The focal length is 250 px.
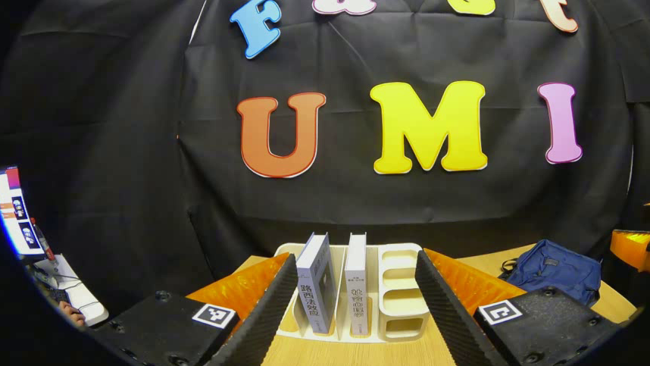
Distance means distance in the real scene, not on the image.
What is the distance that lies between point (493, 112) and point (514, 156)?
0.523 feet

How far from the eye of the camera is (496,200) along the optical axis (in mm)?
569

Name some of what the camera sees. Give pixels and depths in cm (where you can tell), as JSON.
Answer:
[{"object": "square black-and-white marker", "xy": [213, 315]}, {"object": "rack", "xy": [399, 287], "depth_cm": 41.0}]

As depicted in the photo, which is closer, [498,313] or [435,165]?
[498,313]

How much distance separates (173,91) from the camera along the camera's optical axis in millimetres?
685

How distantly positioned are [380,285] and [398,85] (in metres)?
0.556

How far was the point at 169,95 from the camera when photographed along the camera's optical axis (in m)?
0.675

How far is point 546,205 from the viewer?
0.533 meters

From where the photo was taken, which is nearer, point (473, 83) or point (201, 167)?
point (473, 83)

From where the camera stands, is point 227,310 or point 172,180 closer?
point 227,310

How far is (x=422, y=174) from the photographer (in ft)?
2.016

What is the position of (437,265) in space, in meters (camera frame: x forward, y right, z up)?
(0.125, 0.064, -0.059)

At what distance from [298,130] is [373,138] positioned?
21.5 cm

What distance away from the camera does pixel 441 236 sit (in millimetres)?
644

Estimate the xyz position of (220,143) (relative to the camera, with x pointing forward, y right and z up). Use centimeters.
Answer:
(73.0, -34.9, 13.5)

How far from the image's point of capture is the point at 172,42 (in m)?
0.615

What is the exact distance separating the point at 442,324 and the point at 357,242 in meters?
0.364

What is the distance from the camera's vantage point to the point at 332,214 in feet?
2.292
